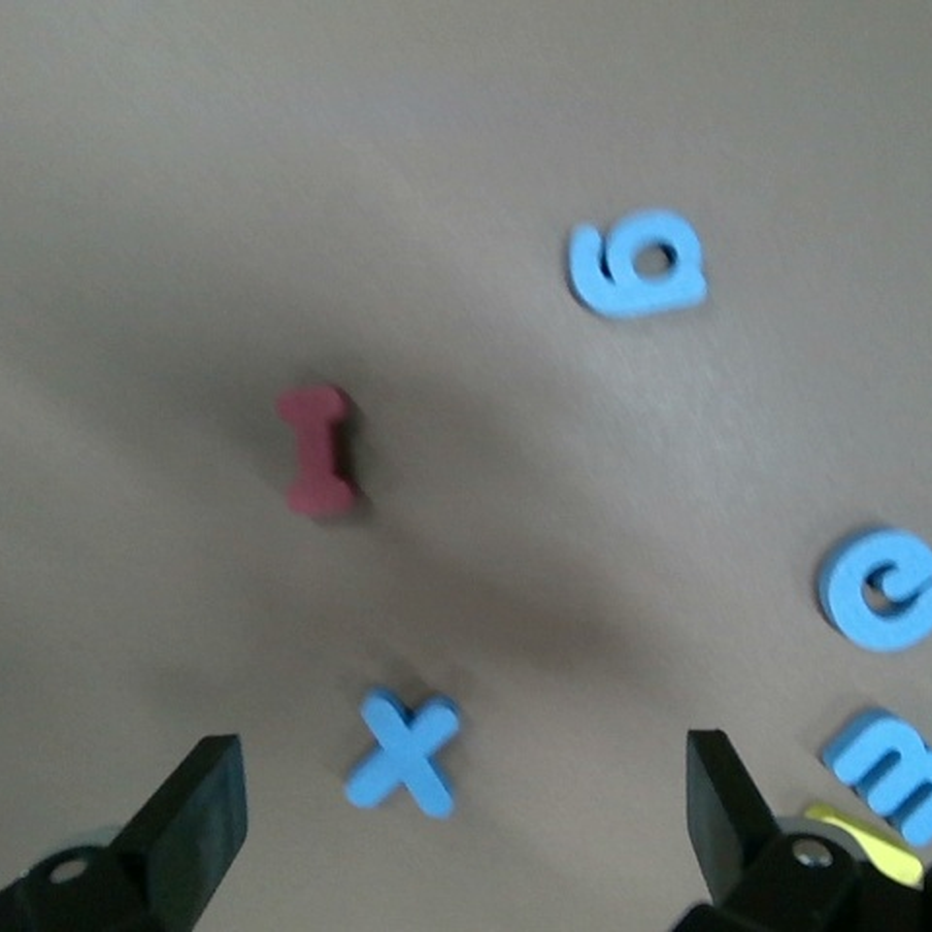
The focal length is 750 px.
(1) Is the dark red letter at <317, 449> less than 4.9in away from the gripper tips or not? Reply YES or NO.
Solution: YES
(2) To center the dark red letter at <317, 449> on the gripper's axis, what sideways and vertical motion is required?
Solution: 1.6in to the left, 2.4in up
